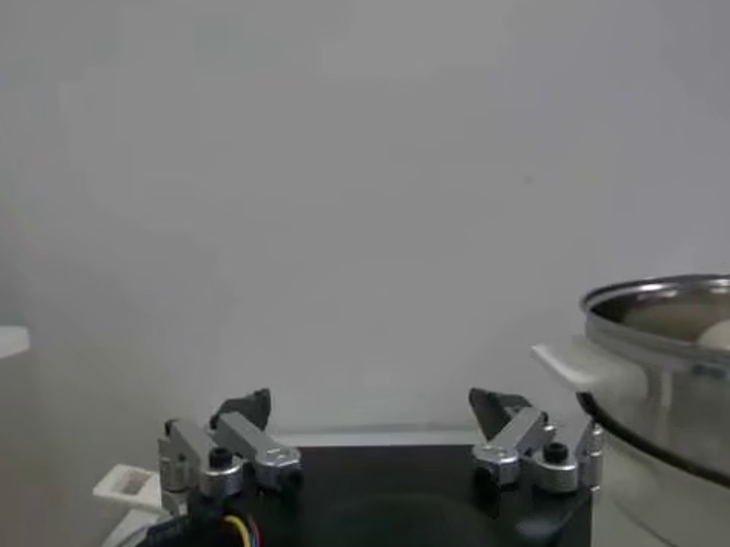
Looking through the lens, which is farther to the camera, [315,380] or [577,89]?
[315,380]

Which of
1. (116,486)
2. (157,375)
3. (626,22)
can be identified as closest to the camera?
(116,486)

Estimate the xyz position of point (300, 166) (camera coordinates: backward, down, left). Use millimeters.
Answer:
(-645, -136, 83)

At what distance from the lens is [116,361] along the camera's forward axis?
0.695m

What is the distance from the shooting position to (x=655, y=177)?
63.7 centimetres

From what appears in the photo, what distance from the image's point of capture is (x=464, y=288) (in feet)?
2.181

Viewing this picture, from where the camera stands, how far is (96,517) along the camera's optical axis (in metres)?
0.738

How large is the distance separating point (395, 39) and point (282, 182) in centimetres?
22.3

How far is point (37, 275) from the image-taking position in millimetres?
677

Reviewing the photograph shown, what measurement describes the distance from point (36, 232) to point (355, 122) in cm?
45.8

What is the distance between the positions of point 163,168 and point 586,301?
1.728ft

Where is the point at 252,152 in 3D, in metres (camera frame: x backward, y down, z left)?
(-0.644, -0.154, 0.145)

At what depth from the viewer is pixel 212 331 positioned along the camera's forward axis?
684 mm

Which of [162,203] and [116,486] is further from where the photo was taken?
[162,203]

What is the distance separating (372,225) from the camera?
2.148 feet

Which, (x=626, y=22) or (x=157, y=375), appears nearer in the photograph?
(x=626, y=22)

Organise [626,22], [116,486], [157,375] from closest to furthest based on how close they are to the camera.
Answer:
[116,486]
[626,22]
[157,375]

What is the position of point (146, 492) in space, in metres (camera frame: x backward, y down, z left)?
(-0.390, 0.174, 0.173)

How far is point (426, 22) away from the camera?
0.613 metres

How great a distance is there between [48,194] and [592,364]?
26.83 inches

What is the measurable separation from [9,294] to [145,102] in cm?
33.2

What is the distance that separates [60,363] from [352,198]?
18.76 inches

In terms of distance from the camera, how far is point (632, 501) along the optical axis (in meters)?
0.316
